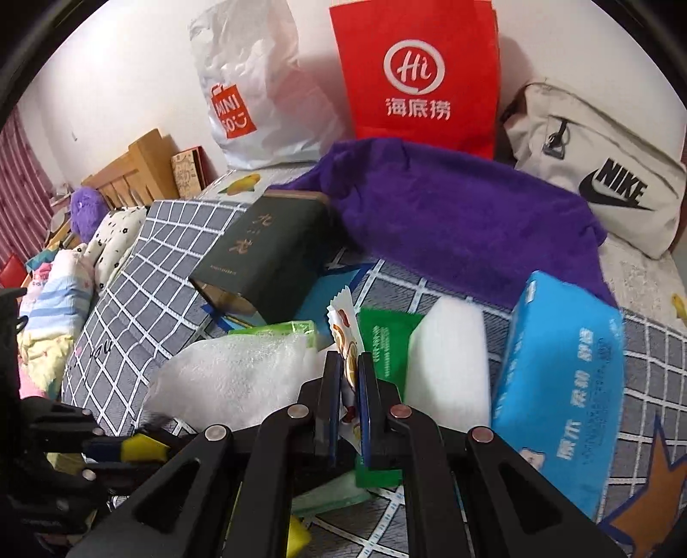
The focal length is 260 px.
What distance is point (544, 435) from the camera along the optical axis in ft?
0.281

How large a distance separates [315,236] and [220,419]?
0.515ft

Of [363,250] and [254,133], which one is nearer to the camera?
[363,250]

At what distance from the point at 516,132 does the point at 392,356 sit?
36.2 centimetres

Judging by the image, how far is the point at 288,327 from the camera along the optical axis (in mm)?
179

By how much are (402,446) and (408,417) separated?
1.0cm

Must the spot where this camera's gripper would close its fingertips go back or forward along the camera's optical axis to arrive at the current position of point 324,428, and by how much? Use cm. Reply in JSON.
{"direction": "back", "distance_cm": 5.8}

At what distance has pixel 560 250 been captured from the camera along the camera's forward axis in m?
0.214

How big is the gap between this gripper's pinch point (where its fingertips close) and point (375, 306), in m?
0.091

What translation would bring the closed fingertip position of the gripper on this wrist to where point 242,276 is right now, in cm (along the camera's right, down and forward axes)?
(-7.5, -4.8, 4.5)

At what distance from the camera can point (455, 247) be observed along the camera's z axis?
0.633 ft

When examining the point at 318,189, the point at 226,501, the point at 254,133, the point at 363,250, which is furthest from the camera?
the point at 254,133

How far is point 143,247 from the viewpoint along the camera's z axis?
338 millimetres

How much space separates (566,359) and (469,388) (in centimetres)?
6.3

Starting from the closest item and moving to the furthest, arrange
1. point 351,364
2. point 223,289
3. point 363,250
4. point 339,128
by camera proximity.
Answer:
point 351,364
point 223,289
point 363,250
point 339,128

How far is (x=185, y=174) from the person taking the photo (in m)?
0.691

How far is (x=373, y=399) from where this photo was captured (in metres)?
0.085

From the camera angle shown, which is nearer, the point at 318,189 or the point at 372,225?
the point at 372,225

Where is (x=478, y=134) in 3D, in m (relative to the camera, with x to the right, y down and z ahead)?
(0.181, -0.220, 0.290)

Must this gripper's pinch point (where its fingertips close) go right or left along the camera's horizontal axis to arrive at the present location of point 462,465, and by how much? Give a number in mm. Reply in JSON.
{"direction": "right", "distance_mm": 33}

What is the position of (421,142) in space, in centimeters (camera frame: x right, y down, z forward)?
(10.9, -22.6, 34.1)

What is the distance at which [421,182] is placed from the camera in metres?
0.319

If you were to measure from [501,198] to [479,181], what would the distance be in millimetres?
43

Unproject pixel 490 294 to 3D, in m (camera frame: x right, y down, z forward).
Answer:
(0.114, 0.002, 0.192)

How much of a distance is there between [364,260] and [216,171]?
73.2 centimetres

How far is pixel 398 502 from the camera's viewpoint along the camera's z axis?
0.121 meters

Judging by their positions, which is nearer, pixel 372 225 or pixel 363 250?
pixel 372 225
